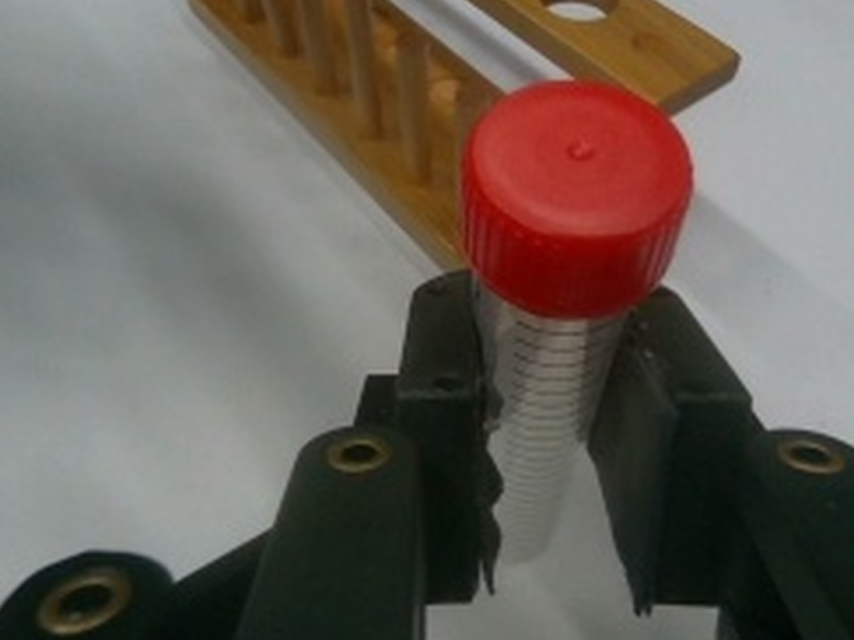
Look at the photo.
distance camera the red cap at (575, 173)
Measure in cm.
6.4

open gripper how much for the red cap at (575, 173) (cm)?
1.9

